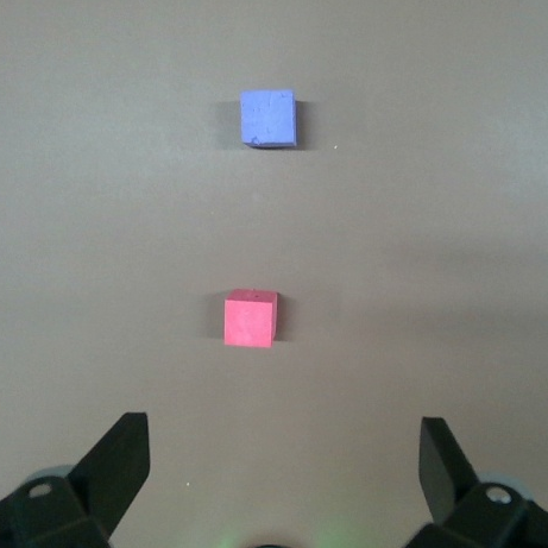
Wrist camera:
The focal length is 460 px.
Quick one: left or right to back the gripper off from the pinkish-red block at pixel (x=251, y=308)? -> right
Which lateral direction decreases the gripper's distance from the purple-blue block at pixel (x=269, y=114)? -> left
